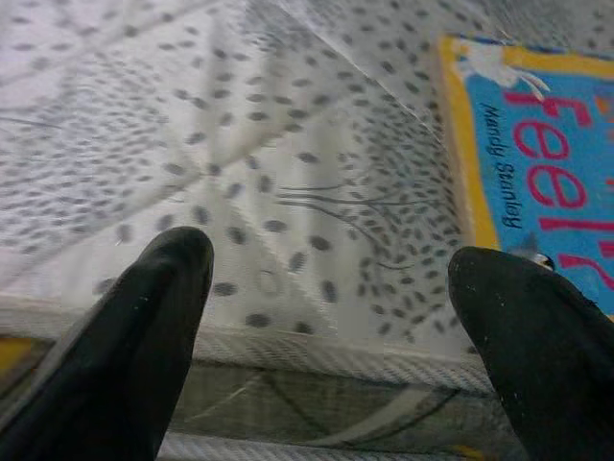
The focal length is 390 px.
The distance from the surface at column 105, row 246 to the surface at column 413, row 206 is 13 cm.
Seen from the camera, of the surface at column 197, row 120 and the surface at column 266, row 423 the further one is the surface at column 197, row 120.
From the lens, the surface at column 413, row 206 is about 17 cm away.
Subtracting the depth of the surface at column 105, row 246 from that of the surface at column 42, row 73 gives 4 cm.
The direct distance between the surface at column 453, row 363 and the surface at column 349, row 14 works out to 20 cm.
Relative to the camera, the surface at column 349, row 14 sits at a depth of 23 cm.
The camera sees the surface at column 453, row 363 at a depth of 14 cm.
